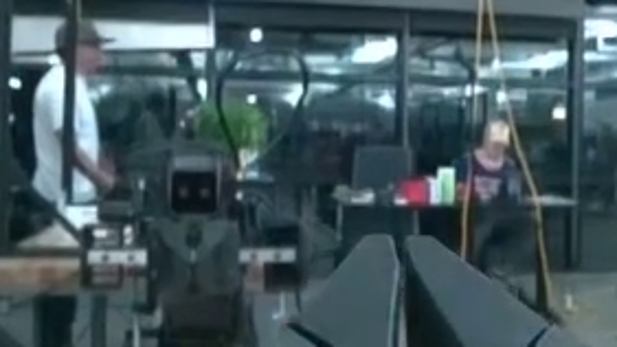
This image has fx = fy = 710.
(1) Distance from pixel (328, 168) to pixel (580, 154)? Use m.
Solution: 1.82
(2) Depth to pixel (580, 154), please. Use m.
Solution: 5.03
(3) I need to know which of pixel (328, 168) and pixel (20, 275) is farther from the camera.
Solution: pixel (328, 168)
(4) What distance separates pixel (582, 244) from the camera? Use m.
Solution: 5.09
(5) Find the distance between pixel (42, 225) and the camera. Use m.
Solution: 2.07
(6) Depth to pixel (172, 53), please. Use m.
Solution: 4.94
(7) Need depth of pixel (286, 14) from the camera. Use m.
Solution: 5.00
